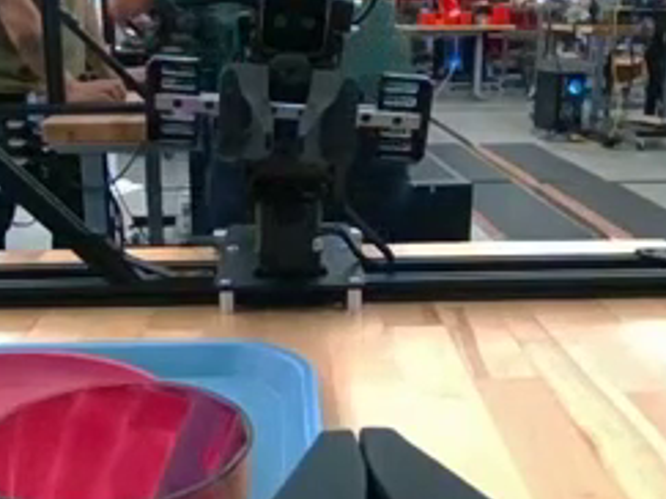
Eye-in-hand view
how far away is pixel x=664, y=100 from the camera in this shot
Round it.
530 cm
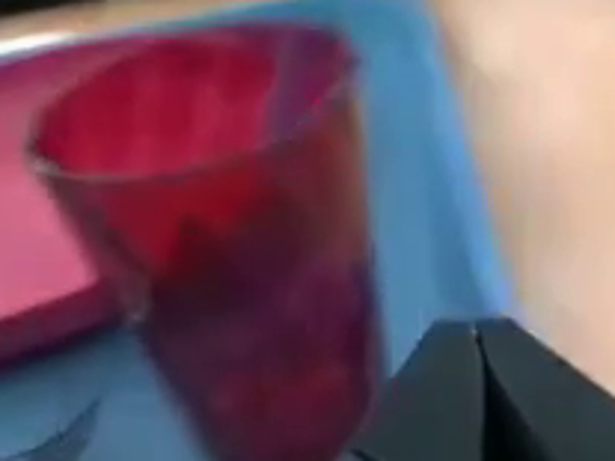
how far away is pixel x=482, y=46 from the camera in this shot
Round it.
53 cm
